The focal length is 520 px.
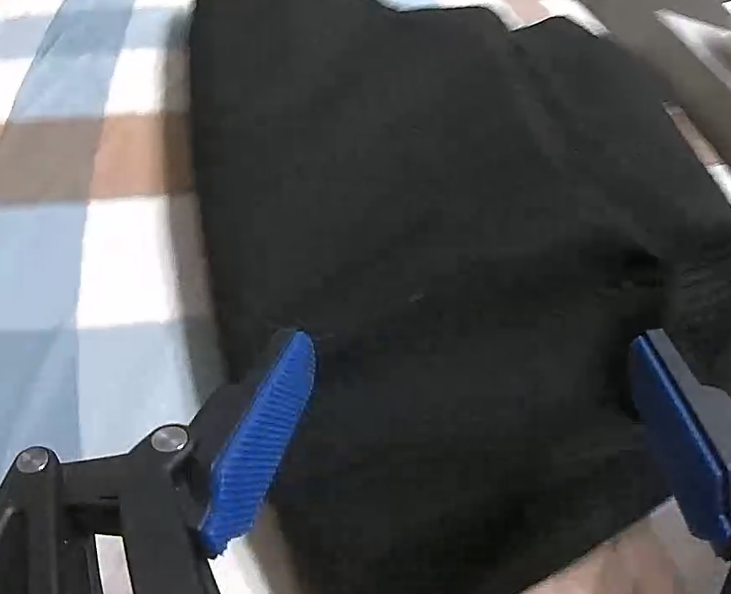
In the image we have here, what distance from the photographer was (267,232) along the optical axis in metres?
0.211

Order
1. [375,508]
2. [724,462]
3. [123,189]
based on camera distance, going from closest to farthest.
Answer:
[724,462], [375,508], [123,189]

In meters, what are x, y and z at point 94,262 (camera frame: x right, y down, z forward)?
(-0.128, -0.010, 0.219)

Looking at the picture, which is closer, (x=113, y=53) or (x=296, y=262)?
(x=296, y=262)

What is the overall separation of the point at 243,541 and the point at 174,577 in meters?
0.125

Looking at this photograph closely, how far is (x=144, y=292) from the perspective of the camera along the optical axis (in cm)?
21.8

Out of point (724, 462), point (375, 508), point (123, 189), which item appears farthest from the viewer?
point (123, 189)

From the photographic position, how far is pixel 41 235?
0.219m

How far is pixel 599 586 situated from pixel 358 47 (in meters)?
0.309

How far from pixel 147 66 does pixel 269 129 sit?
0.442 ft

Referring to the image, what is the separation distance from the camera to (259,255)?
205 millimetres

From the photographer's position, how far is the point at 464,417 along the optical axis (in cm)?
17.6

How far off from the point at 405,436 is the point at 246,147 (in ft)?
0.484

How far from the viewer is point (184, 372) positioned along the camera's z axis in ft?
0.665

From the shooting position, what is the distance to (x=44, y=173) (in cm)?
23.7

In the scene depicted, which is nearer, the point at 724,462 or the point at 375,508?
the point at 724,462

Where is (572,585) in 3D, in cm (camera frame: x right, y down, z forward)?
(7.5, 12.1, 17.5)

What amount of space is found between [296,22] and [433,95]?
10.6 centimetres

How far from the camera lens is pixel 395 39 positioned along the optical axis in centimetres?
29.5

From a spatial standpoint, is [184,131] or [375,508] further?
[184,131]

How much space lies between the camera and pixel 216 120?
242 mm

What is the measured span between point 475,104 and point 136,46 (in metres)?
0.240

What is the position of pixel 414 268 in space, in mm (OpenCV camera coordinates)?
(19, -11, 207)
